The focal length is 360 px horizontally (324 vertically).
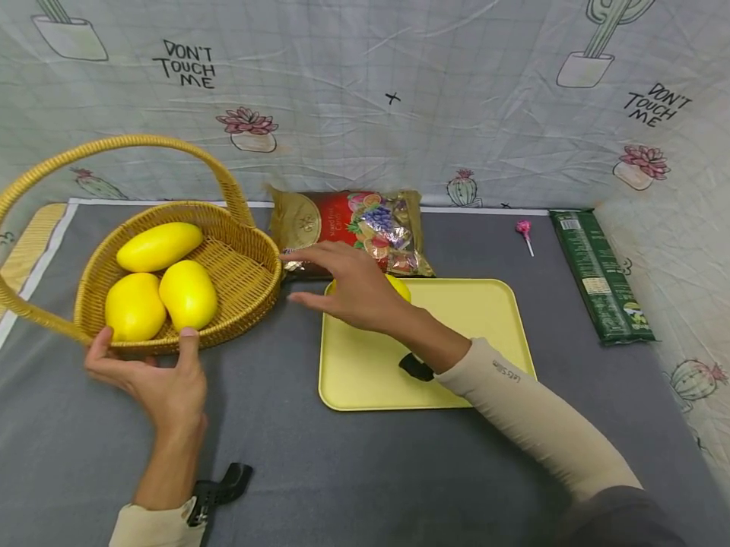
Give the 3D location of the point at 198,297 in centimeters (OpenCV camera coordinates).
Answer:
(-22.8, 3.7, 51.0)

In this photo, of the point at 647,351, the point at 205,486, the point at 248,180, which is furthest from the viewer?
the point at 248,180

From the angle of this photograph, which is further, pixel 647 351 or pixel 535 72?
pixel 647 351

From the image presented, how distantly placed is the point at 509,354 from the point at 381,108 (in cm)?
44.4

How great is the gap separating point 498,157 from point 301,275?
0.400m

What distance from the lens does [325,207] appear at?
0.616 meters

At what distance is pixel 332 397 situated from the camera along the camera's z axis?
477 millimetres

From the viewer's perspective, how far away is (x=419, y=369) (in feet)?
1.416

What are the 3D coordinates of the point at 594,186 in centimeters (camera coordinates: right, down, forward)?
(42.6, -17.9, 63.4)

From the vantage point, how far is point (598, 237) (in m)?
0.637

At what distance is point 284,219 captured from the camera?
61.5 centimetres

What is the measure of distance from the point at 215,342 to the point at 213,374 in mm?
48

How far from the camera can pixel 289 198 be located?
2.088 feet

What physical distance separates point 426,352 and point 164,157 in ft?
1.751

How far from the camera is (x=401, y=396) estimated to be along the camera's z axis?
0.486 m

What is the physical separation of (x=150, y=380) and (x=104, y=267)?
0.226 metres

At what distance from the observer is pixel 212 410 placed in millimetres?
476

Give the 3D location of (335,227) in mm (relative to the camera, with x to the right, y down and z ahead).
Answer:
(-47, -84, 589)

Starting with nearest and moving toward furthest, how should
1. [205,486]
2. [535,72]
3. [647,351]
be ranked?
[205,486] → [535,72] → [647,351]

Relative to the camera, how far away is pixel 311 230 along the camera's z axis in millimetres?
586

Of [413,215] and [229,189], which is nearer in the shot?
[229,189]

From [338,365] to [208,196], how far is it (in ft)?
1.346

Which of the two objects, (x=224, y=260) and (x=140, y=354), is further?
(x=224, y=260)
